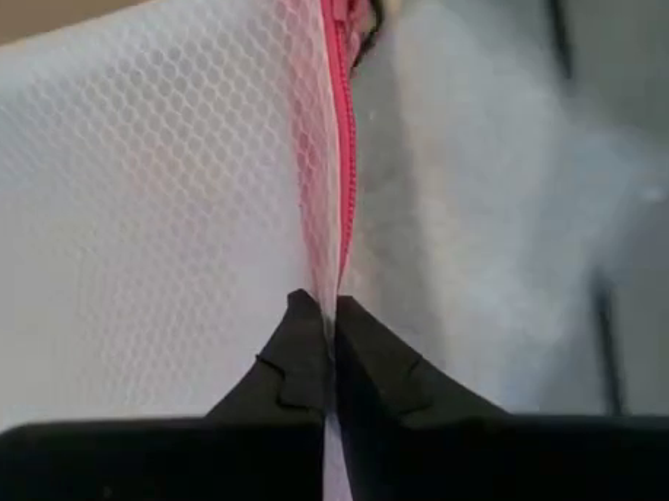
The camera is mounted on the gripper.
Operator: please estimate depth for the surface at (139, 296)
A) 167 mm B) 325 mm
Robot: A)
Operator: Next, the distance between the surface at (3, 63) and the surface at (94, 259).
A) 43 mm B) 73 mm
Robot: B)
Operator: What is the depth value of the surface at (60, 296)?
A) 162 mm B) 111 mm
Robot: A)
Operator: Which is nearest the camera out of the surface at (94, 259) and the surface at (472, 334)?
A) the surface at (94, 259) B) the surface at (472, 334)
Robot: A)
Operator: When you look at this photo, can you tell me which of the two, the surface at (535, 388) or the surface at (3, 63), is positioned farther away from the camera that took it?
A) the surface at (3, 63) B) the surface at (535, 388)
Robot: B)
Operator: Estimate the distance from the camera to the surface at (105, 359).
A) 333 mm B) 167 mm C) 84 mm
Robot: B)
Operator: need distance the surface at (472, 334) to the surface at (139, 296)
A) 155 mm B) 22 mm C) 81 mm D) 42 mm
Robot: A)
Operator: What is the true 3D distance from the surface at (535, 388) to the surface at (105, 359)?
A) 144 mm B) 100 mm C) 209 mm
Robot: C)
